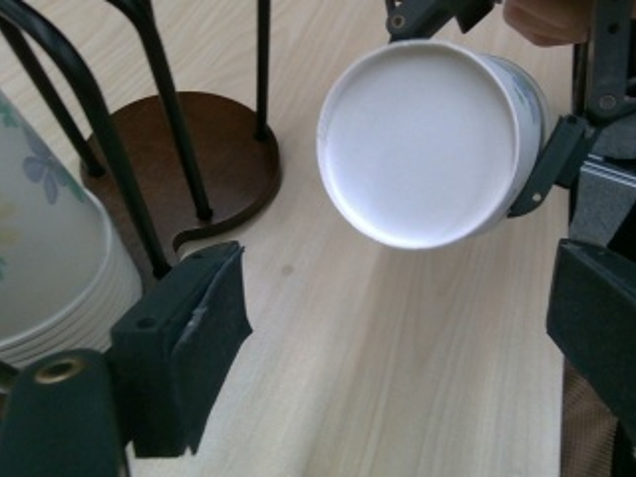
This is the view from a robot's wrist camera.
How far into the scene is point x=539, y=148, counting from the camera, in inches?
~5.1 in
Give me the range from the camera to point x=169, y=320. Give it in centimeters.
~6.8 cm
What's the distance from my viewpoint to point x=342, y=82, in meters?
~0.115 m
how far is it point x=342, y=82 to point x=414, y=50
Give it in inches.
~0.8 in
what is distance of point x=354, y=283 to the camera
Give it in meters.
~0.227 m
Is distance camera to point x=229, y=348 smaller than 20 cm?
Yes
